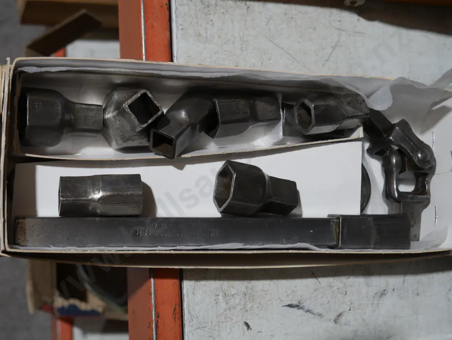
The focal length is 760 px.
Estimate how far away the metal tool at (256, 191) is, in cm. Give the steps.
Edges: (214, 185), (299, 198)
Actual size across the line of sight: about 6.2 cm
Size in pixels = sqrt((299 - 214)^2 + (198 - 185)^2) = 86 px
Distance = focal length * actual size / size in pixels = 760 * 6.2 / 86 = 54.8 cm
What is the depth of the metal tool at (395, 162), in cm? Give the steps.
Edges: (370, 110), (419, 234)
Actual size across the line of sight: about 10.9 cm
Size in pixels = sqrt((419 - 370)^2 + (234 - 110)^2) = 133 px
Distance = focal length * actual size / size in pixels = 760 * 10.9 / 133 = 62.3 cm
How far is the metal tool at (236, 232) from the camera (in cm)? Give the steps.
Edges: (14, 230), (409, 230)
Actual size across the line of sight: about 27.3 cm
Size in pixels = 409 - 14 = 395 px
Distance = focal length * actual size / size in pixels = 760 * 27.3 / 395 = 52.5 cm
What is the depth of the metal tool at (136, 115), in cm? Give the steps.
Edges: (103, 113), (163, 113)
Actual size across the line of sight: about 4.4 cm
Size in pixels = 163 - 103 = 60 px
Distance = focal length * actual size / size in pixels = 760 * 4.4 / 60 = 55.7 cm
